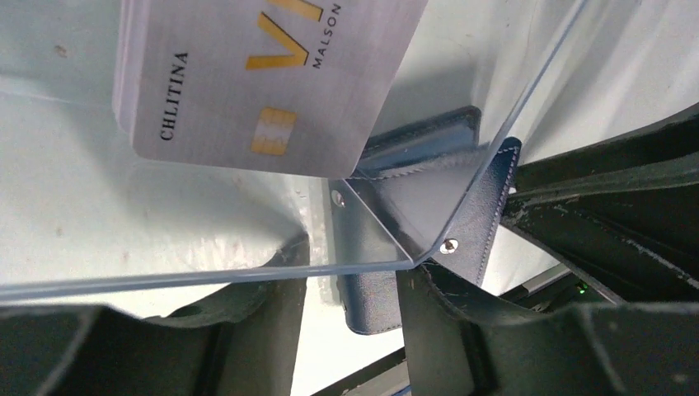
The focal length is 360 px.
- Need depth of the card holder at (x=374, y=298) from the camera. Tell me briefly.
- That's 17.5 cm.
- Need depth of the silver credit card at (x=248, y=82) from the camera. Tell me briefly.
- That's 8.8 cm.
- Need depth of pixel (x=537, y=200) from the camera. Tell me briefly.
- That's 15.9 cm.
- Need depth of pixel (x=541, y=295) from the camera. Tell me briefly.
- That's 35.2 cm.
